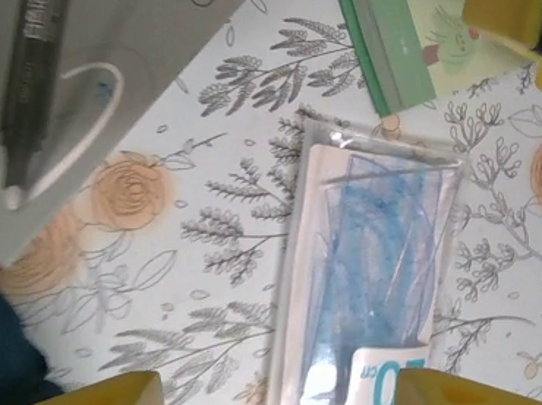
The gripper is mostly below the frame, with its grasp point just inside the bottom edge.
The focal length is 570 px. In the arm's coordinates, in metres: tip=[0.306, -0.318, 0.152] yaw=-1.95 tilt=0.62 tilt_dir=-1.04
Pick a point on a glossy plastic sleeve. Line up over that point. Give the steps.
Glossy plastic sleeve: pixel (361, 274)
Going straight down, the gripper lands at: (136, 288)
Error right in the image ≈ 0.098 m
Error up in the image ≈ -0.001 m
Image right, in the arm's axes = (cos(yaw), sin(yaw)) = (cos(-1.95), sin(-1.95)) = (-0.370, -0.929)
Image up, in the arm's axes = (-sin(yaw), cos(yaw)) = (0.929, -0.370)
Move = error right * image right + error up * image up = 0.098 * (-0.370, -0.929) + (-0.001) * (0.929, -0.370) = (-0.037, -0.091) m
New position = tip + move = (0.306, -0.318) + (-0.037, -0.091) = (0.269, -0.409) m
Length of the move = sqrt((-0.037)^2 + (-0.091)^2) = 0.098 m
Lined up before the move (within 0.02 m)? 0.098 >= 0.02, so no
